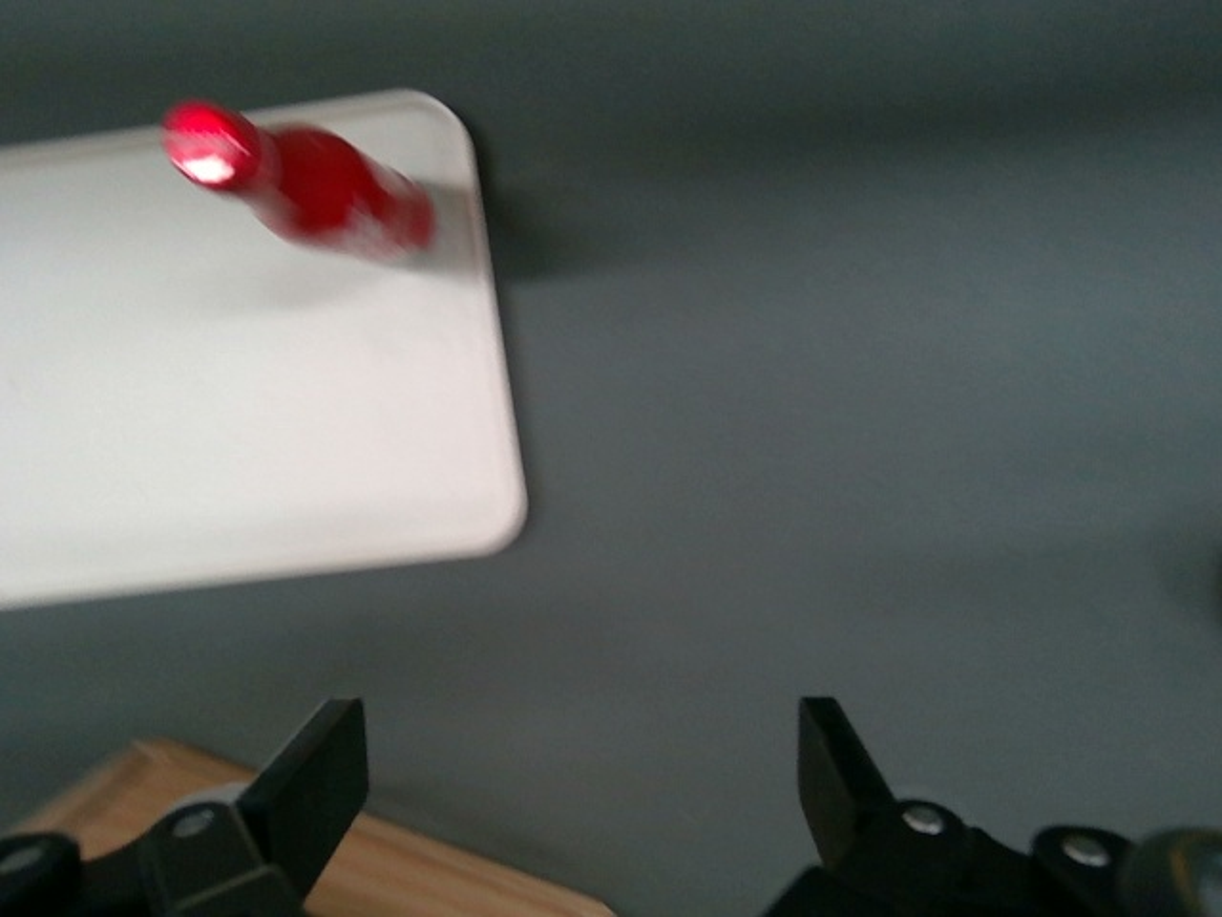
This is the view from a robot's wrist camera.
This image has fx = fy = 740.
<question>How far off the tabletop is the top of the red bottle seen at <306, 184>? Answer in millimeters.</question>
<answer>182 millimeters</answer>
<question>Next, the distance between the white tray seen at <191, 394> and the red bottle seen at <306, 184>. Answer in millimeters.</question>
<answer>226 millimeters</answer>
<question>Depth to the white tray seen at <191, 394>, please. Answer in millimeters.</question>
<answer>444 millimeters</answer>
